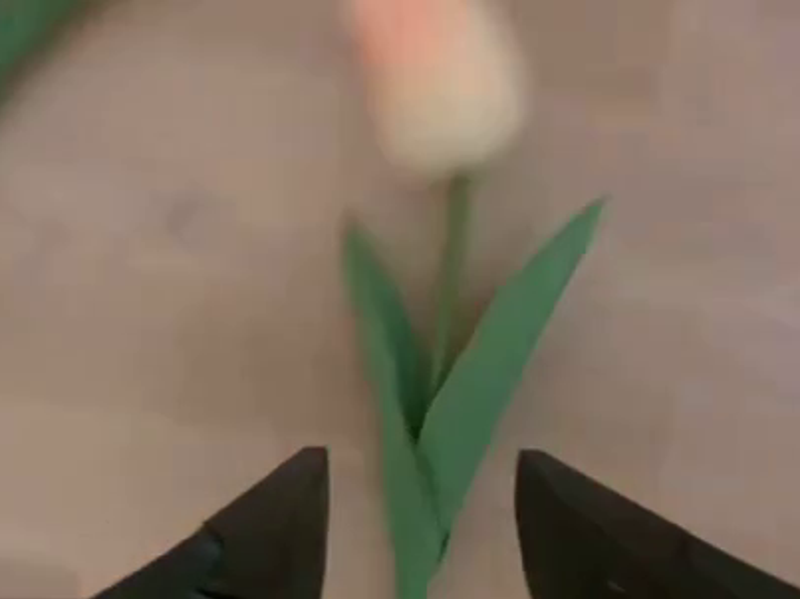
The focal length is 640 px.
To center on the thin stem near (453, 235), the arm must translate right.
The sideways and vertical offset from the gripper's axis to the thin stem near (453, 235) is 1.1 centimeters right and 2.9 centimeters up.
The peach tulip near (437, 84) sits 9.7 centimeters from the gripper's fingertips.
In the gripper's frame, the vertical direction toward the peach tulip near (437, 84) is up.
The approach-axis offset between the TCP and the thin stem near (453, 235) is 6.5 centimeters.
